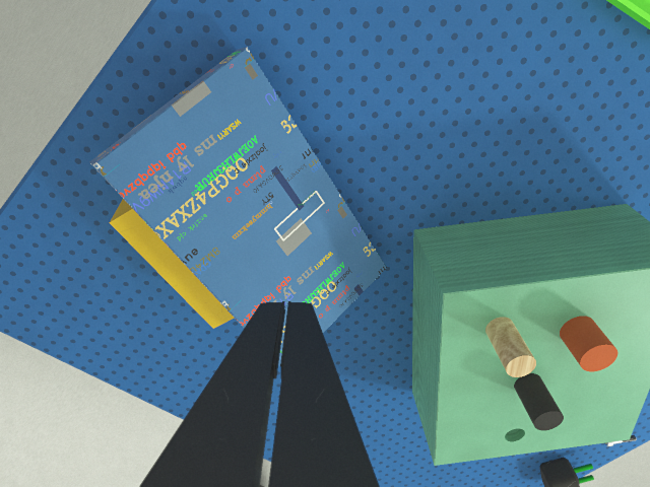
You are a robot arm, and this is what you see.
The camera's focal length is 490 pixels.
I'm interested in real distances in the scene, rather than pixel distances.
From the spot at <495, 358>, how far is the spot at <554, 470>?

234 mm

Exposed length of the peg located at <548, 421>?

26 mm

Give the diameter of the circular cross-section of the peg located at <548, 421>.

16 mm

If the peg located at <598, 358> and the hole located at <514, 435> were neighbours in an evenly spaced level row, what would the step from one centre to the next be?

91 mm

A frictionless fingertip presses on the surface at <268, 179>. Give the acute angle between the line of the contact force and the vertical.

31°

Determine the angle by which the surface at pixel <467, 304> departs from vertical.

90°

